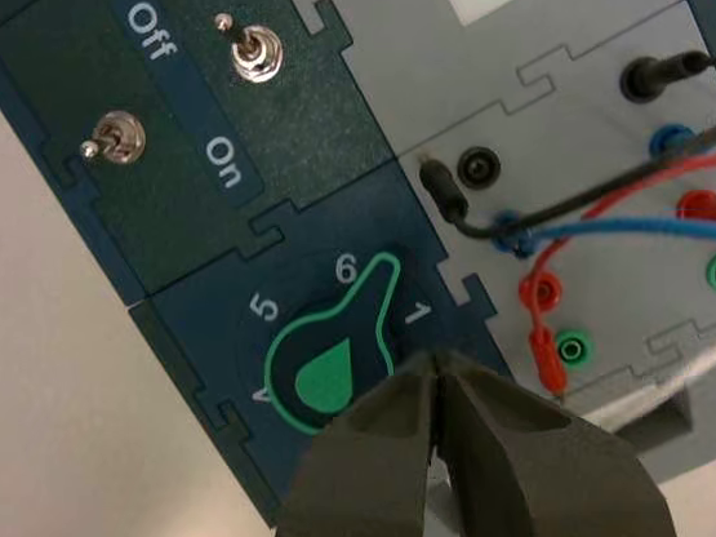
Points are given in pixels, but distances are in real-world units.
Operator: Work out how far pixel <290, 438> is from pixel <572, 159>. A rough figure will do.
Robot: 0.14 m
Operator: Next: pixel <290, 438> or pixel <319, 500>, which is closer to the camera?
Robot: pixel <319, 500>
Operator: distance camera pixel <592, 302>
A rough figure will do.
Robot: 0.18 m
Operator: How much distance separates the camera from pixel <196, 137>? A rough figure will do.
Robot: 0.18 m
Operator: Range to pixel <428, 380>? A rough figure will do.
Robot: 0.11 m
